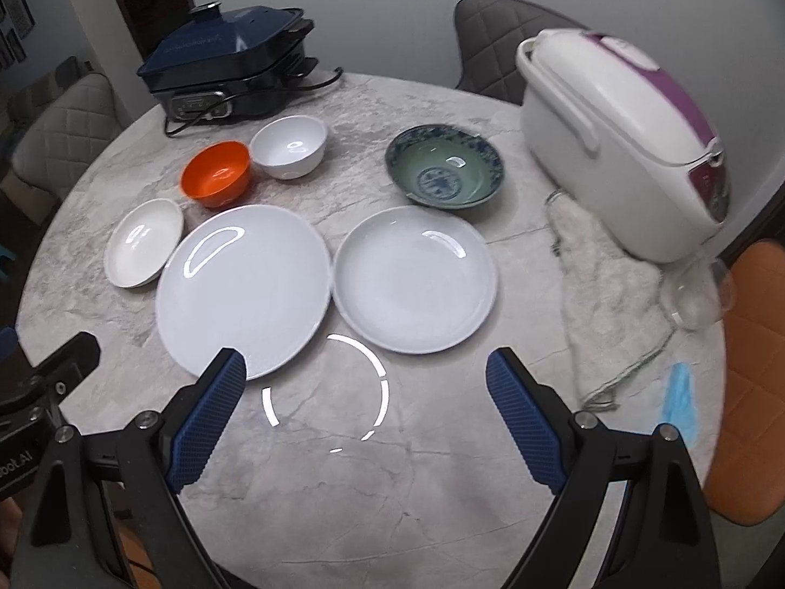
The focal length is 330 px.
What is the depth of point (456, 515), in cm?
23.5
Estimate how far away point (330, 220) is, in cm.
41.6
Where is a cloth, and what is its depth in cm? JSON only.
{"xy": [608, 297], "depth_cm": 30.4}
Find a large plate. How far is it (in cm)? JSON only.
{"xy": [245, 289], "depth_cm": 37.4}
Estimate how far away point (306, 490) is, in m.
0.26
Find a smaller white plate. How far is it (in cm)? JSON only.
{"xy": [415, 278], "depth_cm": 36.5}
